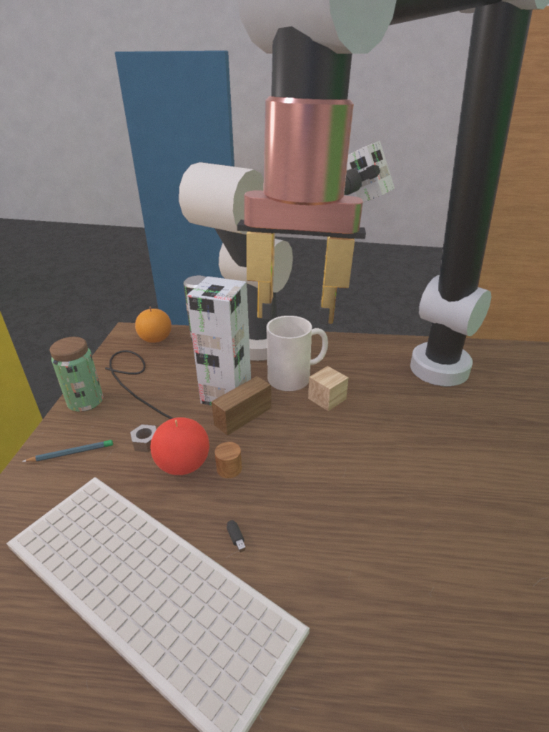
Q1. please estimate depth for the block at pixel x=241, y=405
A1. 0.731 m, roughly.

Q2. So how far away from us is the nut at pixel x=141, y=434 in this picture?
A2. That's 0.728 m.

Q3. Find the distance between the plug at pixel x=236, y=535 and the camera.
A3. It's 0.573 m away.

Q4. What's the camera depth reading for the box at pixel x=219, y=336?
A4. 0.709 m or so.

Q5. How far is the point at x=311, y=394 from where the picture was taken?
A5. Looks like 0.802 m.

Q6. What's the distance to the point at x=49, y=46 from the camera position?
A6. It's about 3.729 m away.

